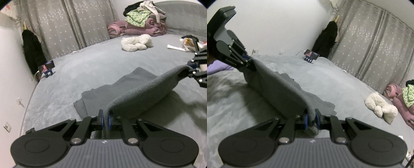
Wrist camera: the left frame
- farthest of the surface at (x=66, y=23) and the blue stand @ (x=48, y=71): surface at (x=66, y=23)
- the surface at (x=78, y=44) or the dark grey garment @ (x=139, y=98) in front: dark grey garment @ (x=139, y=98)
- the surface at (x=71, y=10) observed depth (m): 1.665
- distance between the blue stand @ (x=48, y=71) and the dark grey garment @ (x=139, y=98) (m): 0.844
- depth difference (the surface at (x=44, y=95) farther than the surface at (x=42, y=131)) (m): 0.387
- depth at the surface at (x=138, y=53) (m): 0.628
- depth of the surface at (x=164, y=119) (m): 0.196
